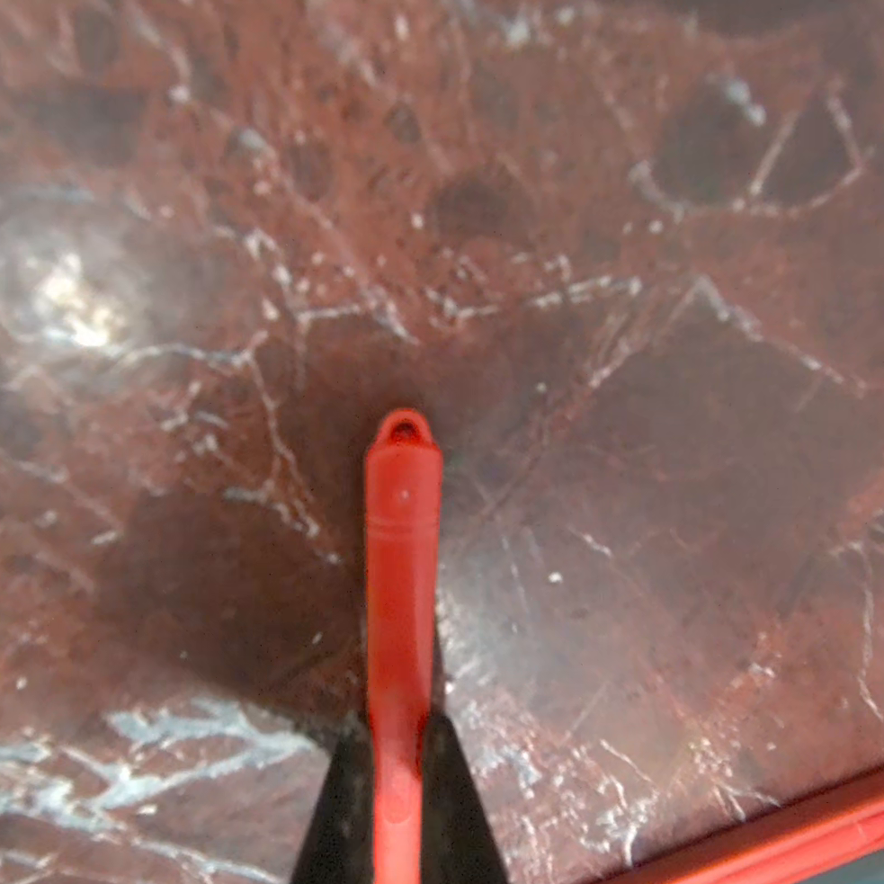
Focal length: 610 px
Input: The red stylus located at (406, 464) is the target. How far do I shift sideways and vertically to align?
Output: The move is 0.0 in right and 1.9 in up.
